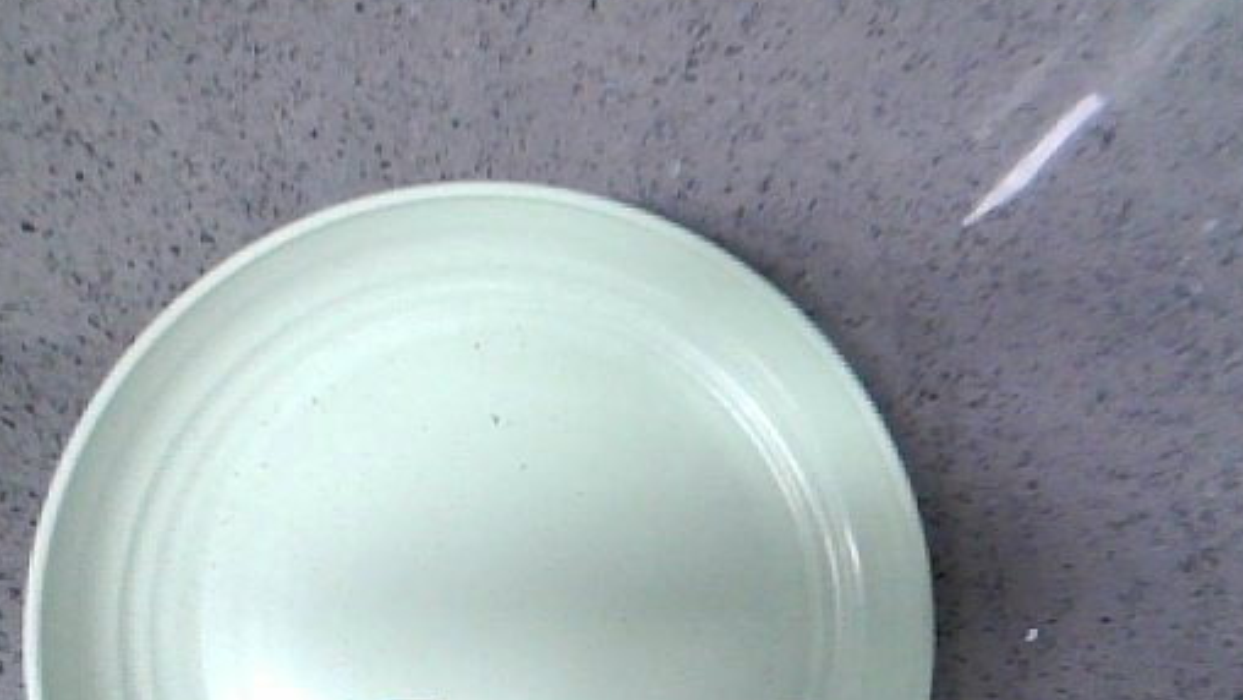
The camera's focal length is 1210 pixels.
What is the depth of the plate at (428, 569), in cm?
26.7
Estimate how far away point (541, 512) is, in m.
0.294
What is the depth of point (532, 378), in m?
0.294
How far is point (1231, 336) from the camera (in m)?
0.331
